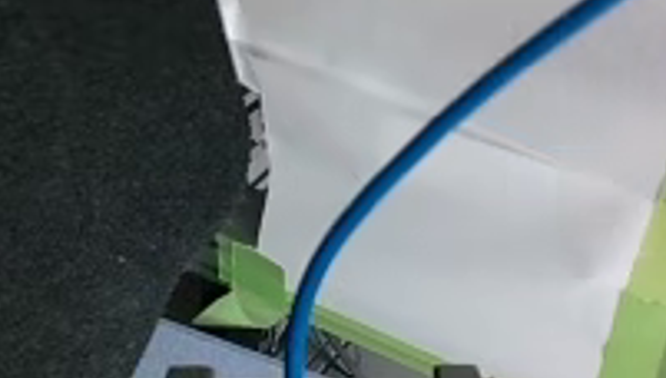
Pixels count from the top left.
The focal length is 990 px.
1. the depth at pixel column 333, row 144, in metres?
0.641 metres.
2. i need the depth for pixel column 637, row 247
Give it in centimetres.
53.3 centimetres.
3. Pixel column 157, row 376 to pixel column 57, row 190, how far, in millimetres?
284 millimetres.
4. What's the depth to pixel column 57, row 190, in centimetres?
55.1 centimetres.
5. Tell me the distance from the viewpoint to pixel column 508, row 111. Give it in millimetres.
537 millimetres.
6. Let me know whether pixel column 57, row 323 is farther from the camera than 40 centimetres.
Yep.
